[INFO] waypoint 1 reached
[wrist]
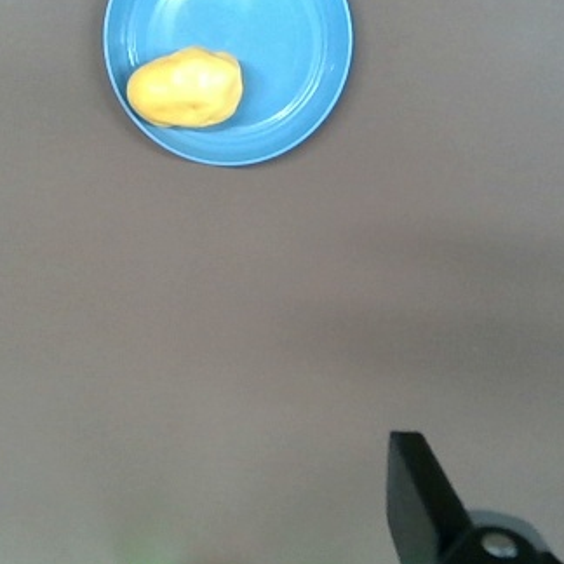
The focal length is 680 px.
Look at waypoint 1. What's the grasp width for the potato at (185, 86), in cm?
That'd be about 6.0 cm.

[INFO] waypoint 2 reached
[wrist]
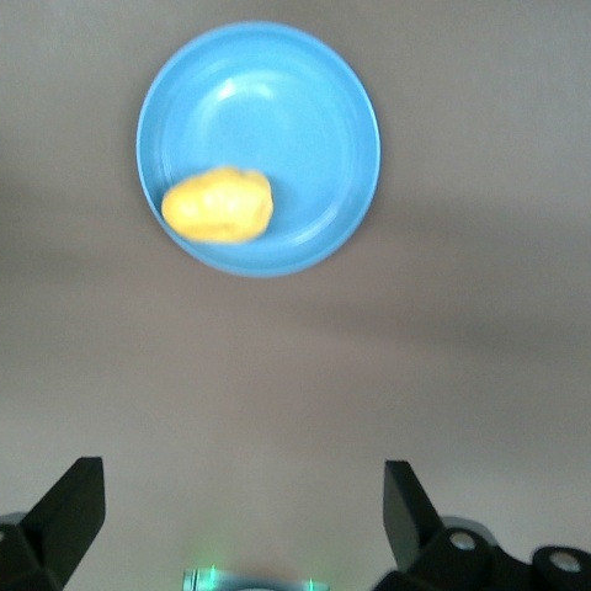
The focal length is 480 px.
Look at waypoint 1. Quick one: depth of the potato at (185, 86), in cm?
The potato at (185, 86) sits about 51.4 cm away.

